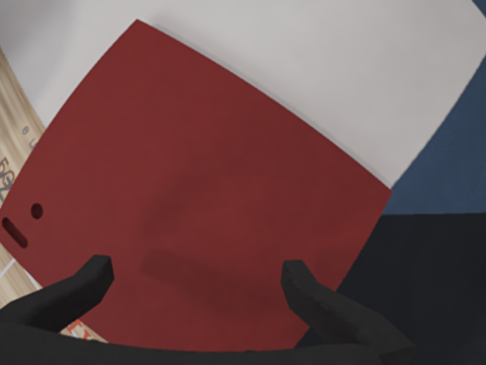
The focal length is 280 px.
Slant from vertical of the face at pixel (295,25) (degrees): 90
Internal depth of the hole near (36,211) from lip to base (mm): 6
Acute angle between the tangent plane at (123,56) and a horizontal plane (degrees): 0
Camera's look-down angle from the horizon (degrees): 82
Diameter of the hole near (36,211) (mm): 10
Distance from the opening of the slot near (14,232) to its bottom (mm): 6
